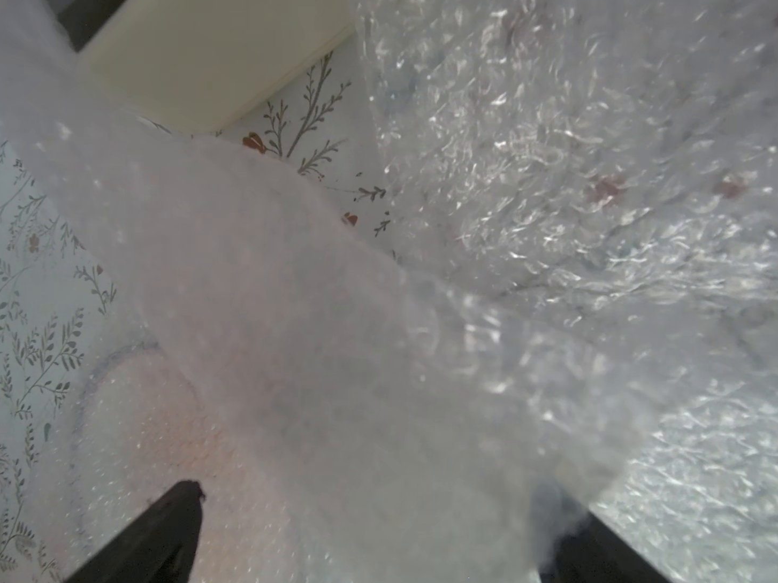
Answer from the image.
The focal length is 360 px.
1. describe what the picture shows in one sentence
A close-up of translucent foam sheet and bubble wrap over a white surface with a leafy floral print, with a pale yellow object at the top left and dark gripper fingertips at the bottom edge.
2. How far does the hand need to go straight ahead to be even with the point at pixel (131, 418) in cm? Use a full sentence.
The along-axis distance from the fingertips to the point at pixel (131, 418) works out to 11.4 cm.
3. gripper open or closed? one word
Open
4. Please report the left/right offset of the point at pixel (131, 418) from the gripper. (Unit: cm) Use a full sentence.
The horizontal offset in the image from the tool tip to the point at pixel (131, 418) is 15.9 cm to the left.
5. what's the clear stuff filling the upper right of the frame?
bubble wrap
